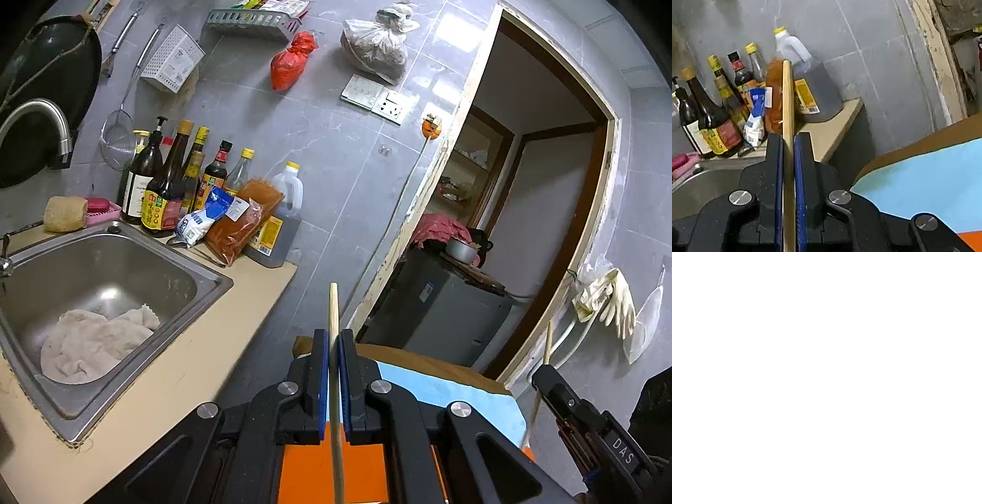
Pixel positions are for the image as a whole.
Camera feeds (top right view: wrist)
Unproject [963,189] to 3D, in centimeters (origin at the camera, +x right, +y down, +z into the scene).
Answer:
(15.9, 8.0, 30.0)

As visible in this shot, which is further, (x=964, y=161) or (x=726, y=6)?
(x=726, y=6)

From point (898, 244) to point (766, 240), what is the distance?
3.7cm

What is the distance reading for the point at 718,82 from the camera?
76.5cm

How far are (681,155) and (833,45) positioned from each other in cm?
56.2

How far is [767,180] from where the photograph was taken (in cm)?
9.5

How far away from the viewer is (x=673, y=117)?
78.3 cm

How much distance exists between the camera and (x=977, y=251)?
228 millimetres

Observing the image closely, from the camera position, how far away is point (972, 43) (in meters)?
1.642

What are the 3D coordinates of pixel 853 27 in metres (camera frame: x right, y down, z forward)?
(0.067, -0.232, 0.653)

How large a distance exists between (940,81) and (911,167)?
1.145ft

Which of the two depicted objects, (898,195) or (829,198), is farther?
(898,195)

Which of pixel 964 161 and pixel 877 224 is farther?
pixel 964 161

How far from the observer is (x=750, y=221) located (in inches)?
3.13

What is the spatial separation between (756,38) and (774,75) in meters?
0.169

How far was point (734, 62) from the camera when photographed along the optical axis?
77.9 centimetres

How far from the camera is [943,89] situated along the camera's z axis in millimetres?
660
